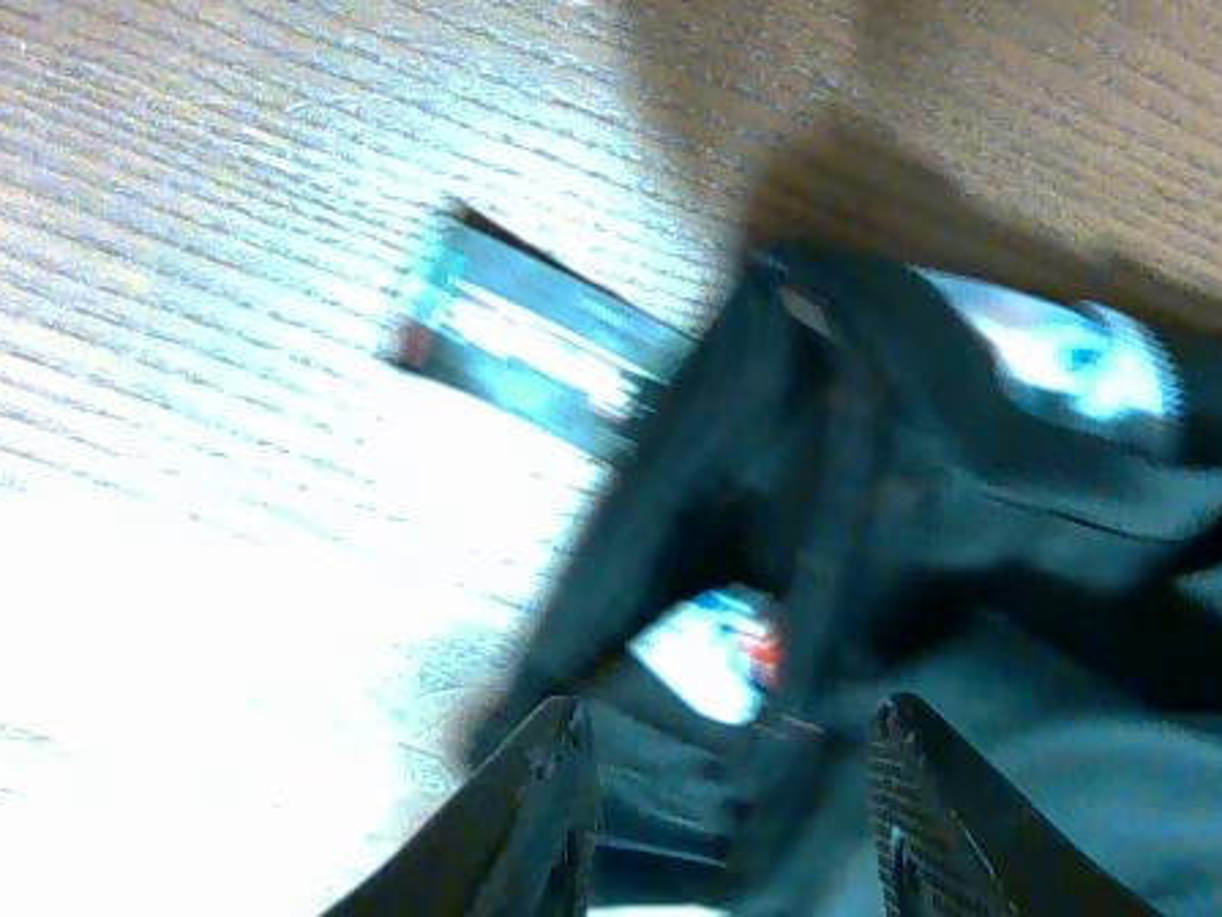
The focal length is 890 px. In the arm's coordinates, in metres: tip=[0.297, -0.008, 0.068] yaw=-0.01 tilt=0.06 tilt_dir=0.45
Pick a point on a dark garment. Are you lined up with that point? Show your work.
Dark garment: pixel (1032, 574)
Spot straight below the gripper: (707, 436)
Error right in the image ≈ 0.065 m
Error up in the image ≈ -0.029 m
Image right, in the arm's axes = (cos(yaw), sin(yaw)) = (cos(-0.01), sin(-0.01)) = (1.000, -0.010)
Image up, in the arm's axes = (-sin(yaw), cos(yaw)) = (0.010, 1.000)
Move = error right × image right + error up × image up = 0.065 × (1.000, -0.010) + (-0.029) × (0.010, 1.000) = (0.065, -0.030) m
Goal = tip + move = (0.297, -0.008) + (0.065, -0.030) = (0.362, -0.038) m
Length of the move = √(0.065² + (-0.030)²) = 0.072 m
Lined up (within 0.02 m)? 0.072 ≥ 0.02, so no
